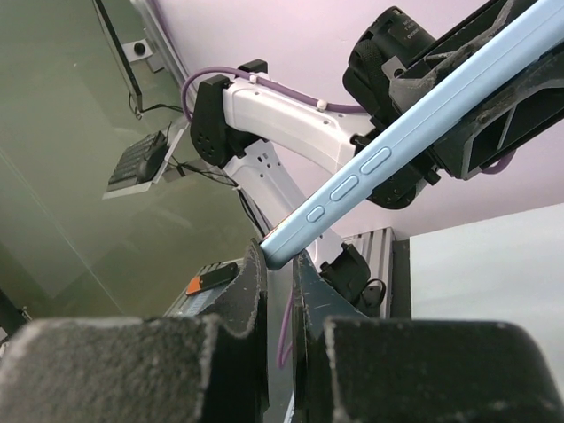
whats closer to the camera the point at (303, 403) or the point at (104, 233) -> The point at (303, 403)
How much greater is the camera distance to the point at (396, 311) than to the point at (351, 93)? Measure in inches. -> ~10.3 inches
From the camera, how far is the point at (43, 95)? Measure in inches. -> ~38.7 inches
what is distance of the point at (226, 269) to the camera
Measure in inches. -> ~38.0 inches
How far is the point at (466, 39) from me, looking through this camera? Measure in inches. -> ~7.2 inches
